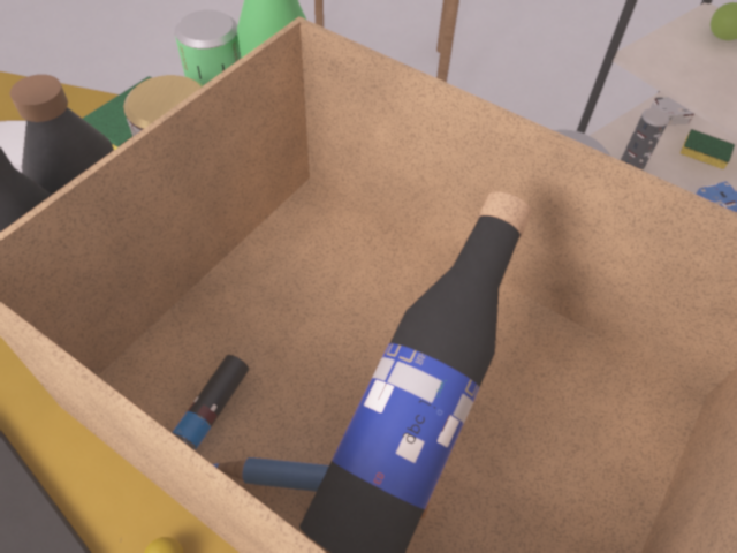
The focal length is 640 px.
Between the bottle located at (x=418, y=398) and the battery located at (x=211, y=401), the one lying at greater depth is the battery.
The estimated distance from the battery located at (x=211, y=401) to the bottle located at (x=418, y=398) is 17.9 cm.
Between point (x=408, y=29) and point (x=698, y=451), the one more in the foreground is point (x=698, y=451).
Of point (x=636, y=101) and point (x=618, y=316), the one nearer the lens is point (x=618, y=316).
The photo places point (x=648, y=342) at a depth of 49.8 cm.
